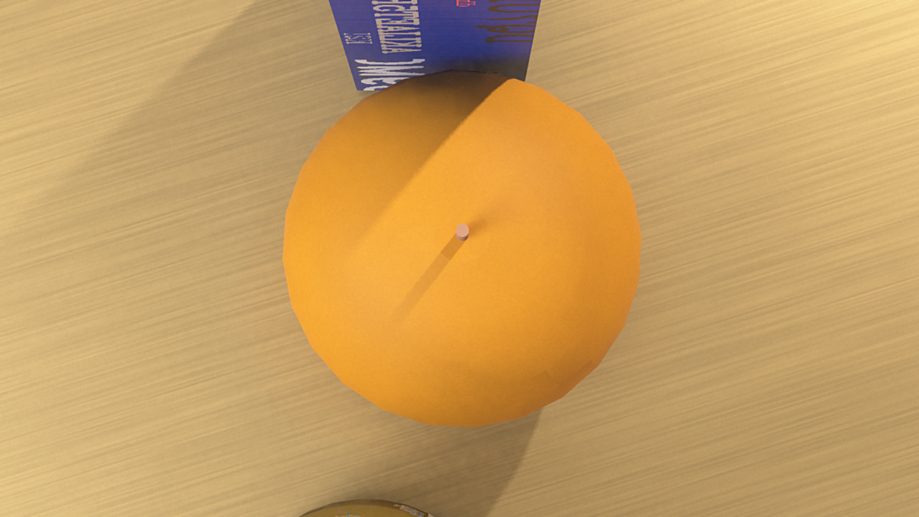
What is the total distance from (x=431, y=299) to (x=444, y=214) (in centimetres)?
1.7

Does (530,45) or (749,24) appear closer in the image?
(530,45)

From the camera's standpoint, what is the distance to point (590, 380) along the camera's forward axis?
0.473 metres

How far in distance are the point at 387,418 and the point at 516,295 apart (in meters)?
0.077

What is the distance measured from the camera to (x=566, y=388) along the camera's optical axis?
1.411ft

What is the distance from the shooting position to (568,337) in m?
0.415

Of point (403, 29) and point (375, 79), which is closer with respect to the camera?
point (403, 29)

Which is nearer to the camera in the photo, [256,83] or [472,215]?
[472,215]

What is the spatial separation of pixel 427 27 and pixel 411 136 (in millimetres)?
24

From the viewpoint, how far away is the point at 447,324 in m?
0.407

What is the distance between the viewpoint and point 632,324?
47.4 centimetres

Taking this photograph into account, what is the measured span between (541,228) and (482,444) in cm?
8.2

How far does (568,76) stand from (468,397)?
0.316ft

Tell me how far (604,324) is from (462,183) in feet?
0.142

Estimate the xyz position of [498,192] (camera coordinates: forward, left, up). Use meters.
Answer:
(0.407, -0.008, 0.013)

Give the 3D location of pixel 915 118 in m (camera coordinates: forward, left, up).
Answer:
(0.478, -0.106, 0.032)

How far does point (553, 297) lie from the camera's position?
0.410 meters

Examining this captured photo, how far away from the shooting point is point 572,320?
0.414m

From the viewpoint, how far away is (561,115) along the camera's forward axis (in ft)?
1.393

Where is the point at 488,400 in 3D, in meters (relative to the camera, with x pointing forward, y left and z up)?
(0.419, -0.006, -0.029)

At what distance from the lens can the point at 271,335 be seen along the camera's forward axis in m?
0.474
